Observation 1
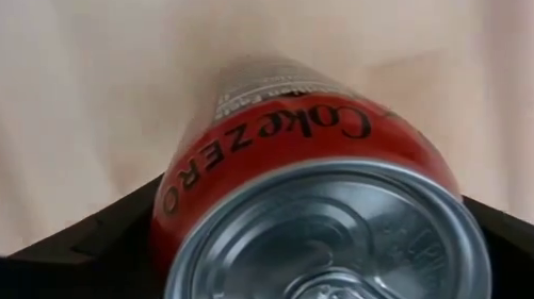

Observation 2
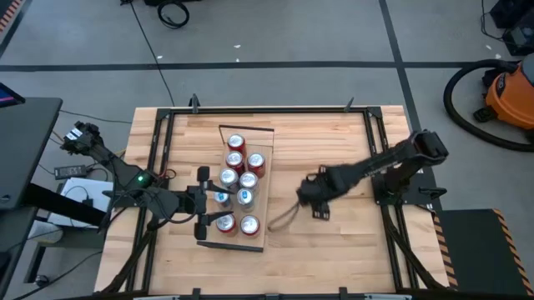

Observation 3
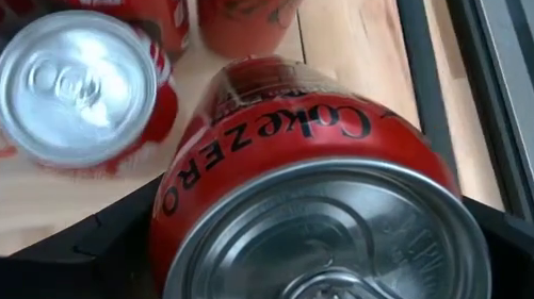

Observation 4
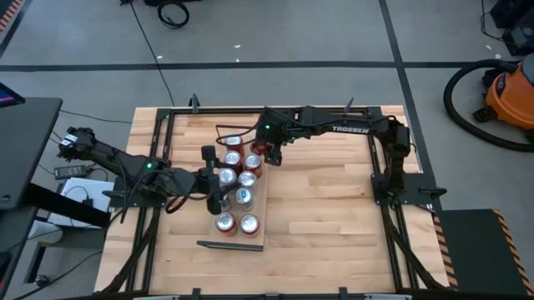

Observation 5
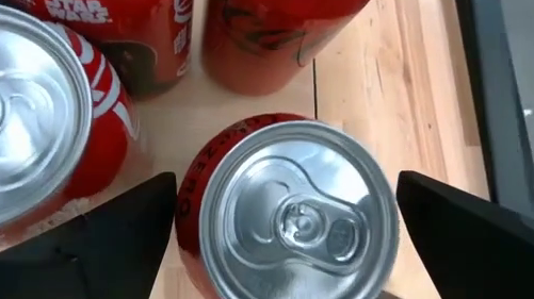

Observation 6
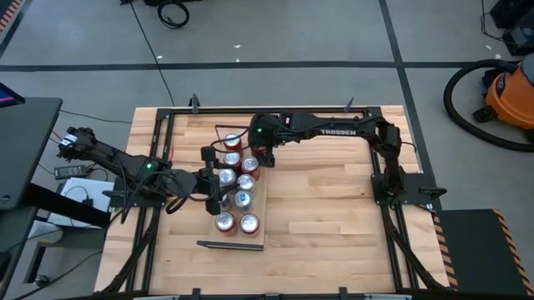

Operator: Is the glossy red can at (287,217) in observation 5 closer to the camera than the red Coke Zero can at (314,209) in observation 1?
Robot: no
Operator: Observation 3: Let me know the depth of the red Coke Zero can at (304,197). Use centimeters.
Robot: 6.1 centimeters
